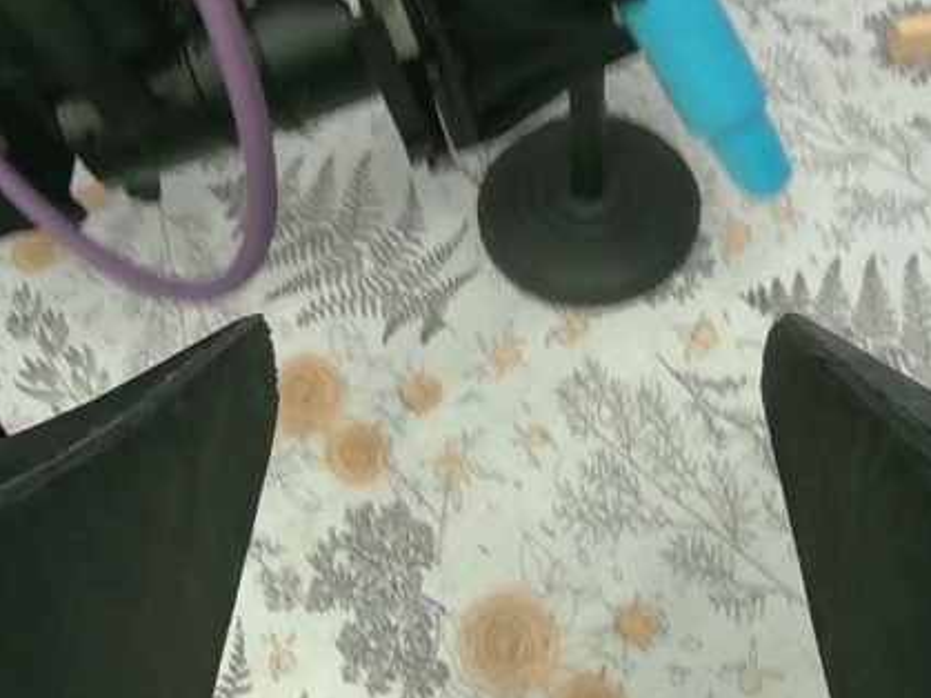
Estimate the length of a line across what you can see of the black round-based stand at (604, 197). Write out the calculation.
Actual span ≈ 10.6 cm
Endpoints: (516, 285), (661, 141)
Apparent span = √((661 − 516)² + (285 − 141)²) = 204 px
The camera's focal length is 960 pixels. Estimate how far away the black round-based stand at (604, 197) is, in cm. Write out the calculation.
Distance = focal length × actual span ÷ apparent span = 960 × 10.6 ÷ 204 = 49.9 cm
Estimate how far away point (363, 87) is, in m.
0.33
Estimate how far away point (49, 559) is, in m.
0.08
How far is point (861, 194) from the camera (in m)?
0.49
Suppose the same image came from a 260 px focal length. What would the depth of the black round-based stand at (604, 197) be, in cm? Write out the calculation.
Distance = focal length × actual span ÷ apparent span = 260 × 10.6 ÷ 204 = 13.5 cm
